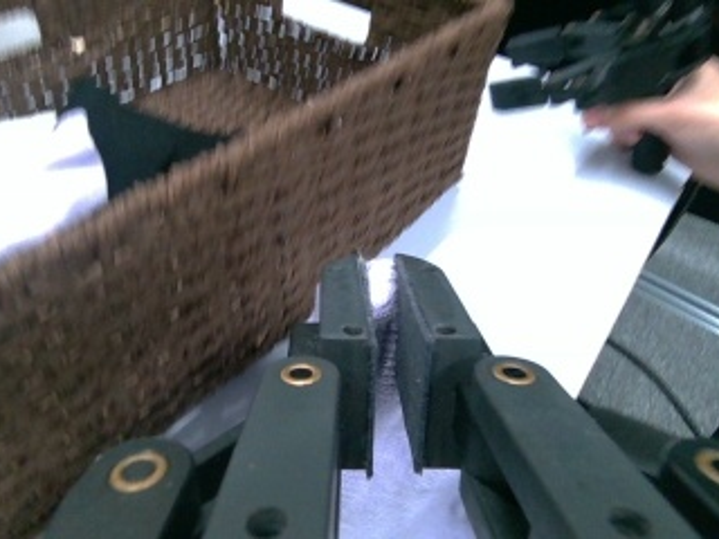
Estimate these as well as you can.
What depth does the camera see the basket wall at (x=185, y=259) at? Answer: approximately 6.3 inches
What depth does the camera see pixel (x=484, y=104) at? Answer: approximately 18.0 inches
What depth does the camera see pixel (x=486, y=302) at? Answer: approximately 11.4 inches
What depth does the camera see pixel (x=293, y=216) at? Answer: approximately 7.9 inches
What depth does the camera see pixel (x=131, y=376) at? Answer: approximately 6.7 inches
What depth does the camera see pixel (x=59, y=463) at? Answer: approximately 6.4 inches
How far is pixel (x=699, y=337) from me, looking through this camera? Answer: approximately 42.4 inches
Tell me the distance from the viewpoint to pixel (x=396, y=75). Answer: approximately 8.3 inches
